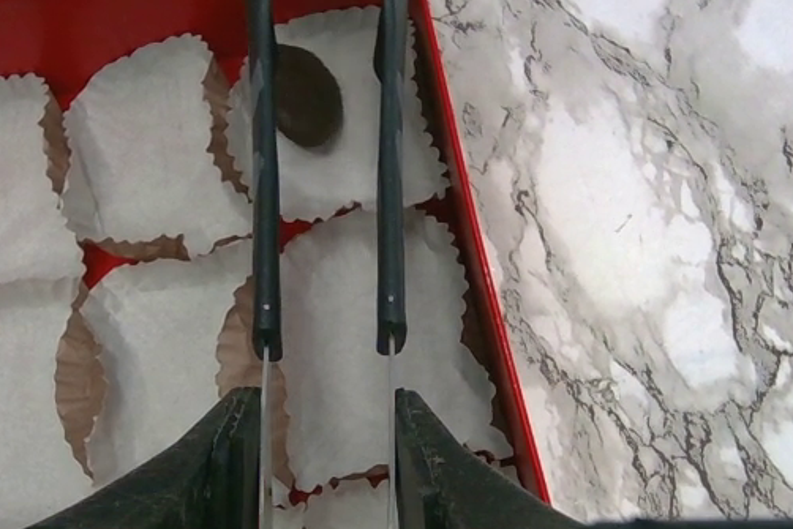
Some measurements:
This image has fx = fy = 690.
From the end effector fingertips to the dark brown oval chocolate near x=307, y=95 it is 12cm.
